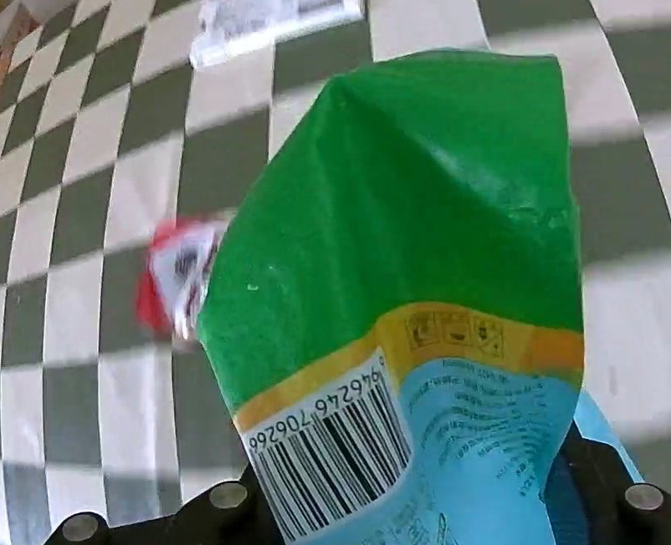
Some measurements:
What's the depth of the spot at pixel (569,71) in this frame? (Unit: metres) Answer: 0.265
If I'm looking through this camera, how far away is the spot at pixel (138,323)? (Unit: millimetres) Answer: 329
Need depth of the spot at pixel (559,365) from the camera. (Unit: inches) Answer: 3.2
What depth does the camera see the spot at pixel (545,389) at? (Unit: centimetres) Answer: 8.2
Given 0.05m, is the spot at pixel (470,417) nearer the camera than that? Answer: No
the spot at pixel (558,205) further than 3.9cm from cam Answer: Yes
